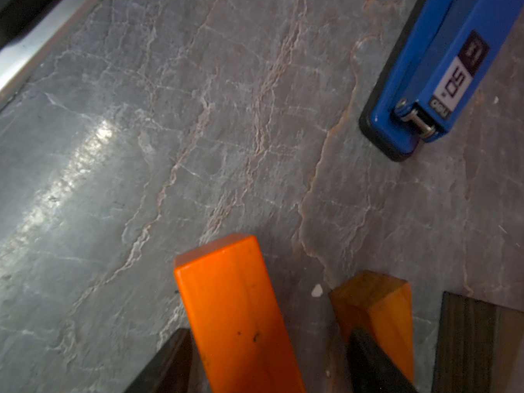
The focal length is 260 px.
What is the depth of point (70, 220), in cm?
10.1
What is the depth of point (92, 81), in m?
0.107
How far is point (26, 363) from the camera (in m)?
0.093
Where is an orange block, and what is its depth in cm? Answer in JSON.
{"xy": [240, 333], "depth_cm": 9.2}
